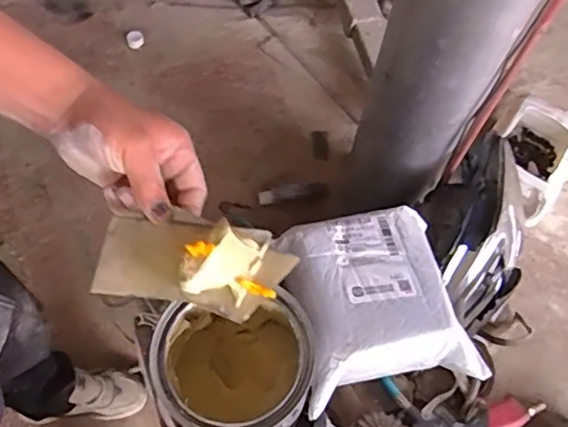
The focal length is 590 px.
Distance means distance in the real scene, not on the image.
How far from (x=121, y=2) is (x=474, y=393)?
5.653 feet

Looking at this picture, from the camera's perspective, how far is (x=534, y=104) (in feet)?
5.35

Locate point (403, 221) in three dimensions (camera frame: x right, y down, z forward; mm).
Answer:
(139, 9, 687)

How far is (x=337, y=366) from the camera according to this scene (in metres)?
0.58

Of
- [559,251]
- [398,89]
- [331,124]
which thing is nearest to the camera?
[398,89]

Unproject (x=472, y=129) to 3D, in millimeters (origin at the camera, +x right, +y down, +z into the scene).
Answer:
(370, -164, 1156)

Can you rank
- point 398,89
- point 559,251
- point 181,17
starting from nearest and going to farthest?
1. point 398,89
2. point 559,251
3. point 181,17

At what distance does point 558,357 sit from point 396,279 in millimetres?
1043

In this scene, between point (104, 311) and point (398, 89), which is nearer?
point (398, 89)

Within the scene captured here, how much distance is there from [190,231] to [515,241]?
0.88 meters

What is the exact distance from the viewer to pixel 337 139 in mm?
1735

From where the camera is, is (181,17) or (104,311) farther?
(181,17)

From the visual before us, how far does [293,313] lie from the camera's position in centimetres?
56.7

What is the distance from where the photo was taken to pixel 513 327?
132.6 cm

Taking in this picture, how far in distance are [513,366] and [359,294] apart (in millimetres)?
995

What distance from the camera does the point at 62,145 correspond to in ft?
1.61

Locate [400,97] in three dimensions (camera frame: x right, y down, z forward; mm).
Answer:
(212, -210, 1073)

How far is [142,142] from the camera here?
0.47 m

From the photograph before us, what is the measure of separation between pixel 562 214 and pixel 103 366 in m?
1.25

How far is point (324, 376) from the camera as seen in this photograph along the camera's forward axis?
0.59 m

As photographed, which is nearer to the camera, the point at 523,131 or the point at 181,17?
the point at 523,131

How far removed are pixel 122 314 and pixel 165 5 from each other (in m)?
1.06

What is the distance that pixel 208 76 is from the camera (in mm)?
1854
